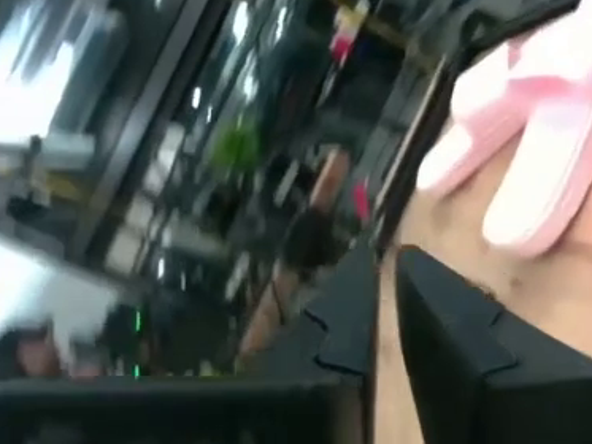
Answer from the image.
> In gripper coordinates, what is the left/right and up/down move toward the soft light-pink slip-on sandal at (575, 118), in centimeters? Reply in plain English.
Move 15.9 centimeters right and 4.1 centimeters down.
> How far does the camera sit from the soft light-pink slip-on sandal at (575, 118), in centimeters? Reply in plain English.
Roughly 38.9 centimeters from the viewpoint.
